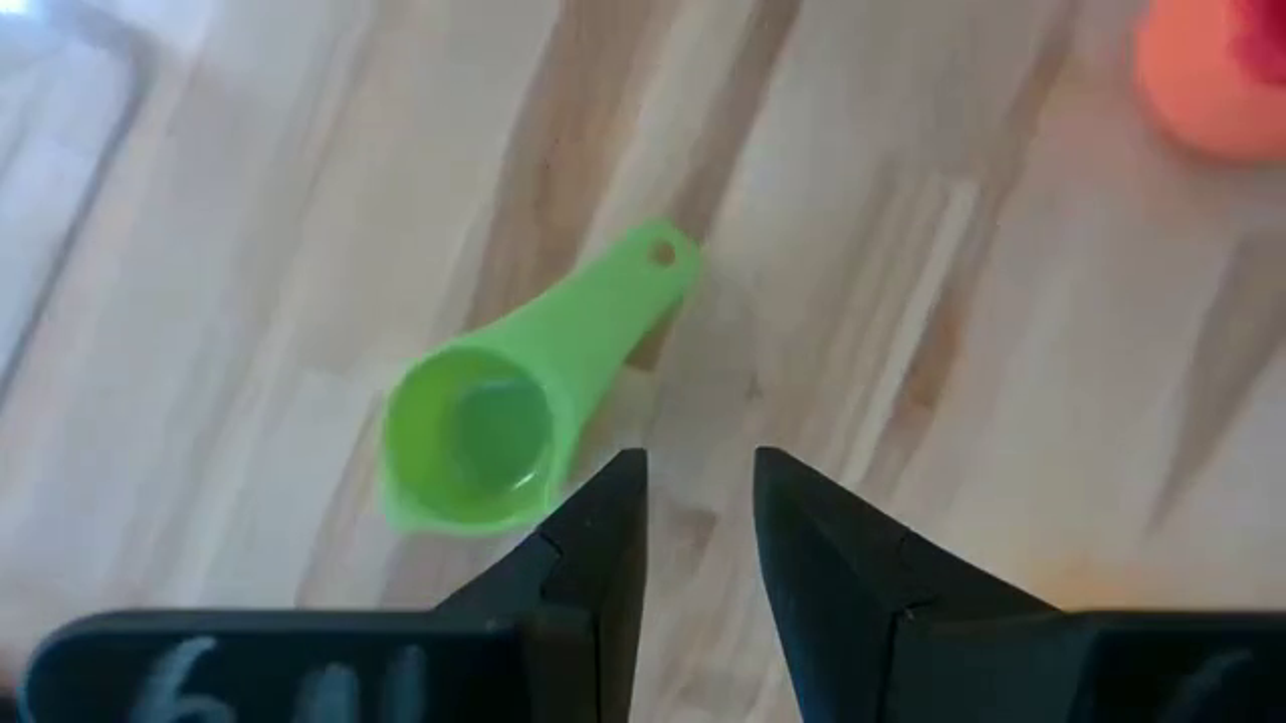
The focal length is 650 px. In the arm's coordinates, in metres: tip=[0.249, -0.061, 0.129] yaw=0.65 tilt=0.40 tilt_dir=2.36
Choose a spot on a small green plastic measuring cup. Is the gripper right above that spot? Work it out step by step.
Small green plastic measuring cup: at (503, 408)
Going straight down, the gripper lands at: (697, 436)
Offset right in the picture ≈ -0.074 m
Offset up in the picture ≈ 0.011 m
Picture right, in the arm's axes = (cos(yaw), sin(yaw)) = (cos(0.65), sin(0.65)) = (0.796, 0.605)
Picture up, in the arm's axes = (-sin(yaw), cos(yaw)) = (-0.605, 0.796)
Move = offset right · picture right + offset up · picture up = -0.074 · (0.796, 0.605) + 0.011 · (-0.605, 0.796) = (-0.066, -0.036) m
Target = tip + move = (0.249, -0.061) + (-0.066, -0.036) = (0.183, -0.097) m
Distance to move = √((-0.066)² + (-0.036)²) = 0.075 m
Lined up (within 0.02 m)? 0.075 ≥ 0.02, so no
